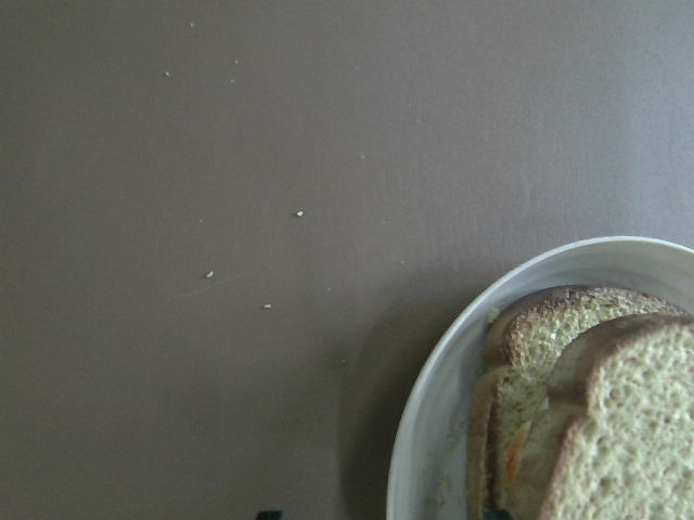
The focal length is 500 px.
[request] The point at (588, 22) or the point at (274, 185), which one's closer?
[reply] Checking the point at (274, 185) against the point at (588, 22), the one with less depth is the point at (274, 185).
[request] Of the point at (544, 303) and the point at (621, 43), is the latter farther from the camera?
[reply] Yes.
[request] what is distance of the point at (268, 293) to the camera
A rough figure will do.
[reply] The distance from the camera to the point at (268, 293) is 20 cm.
[request] How do the point at (459, 95) and the point at (206, 297) compare, which is closer to the camera?
[reply] The point at (459, 95) and the point at (206, 297) differ in depth, and the closer of them is the point at (206, 297).
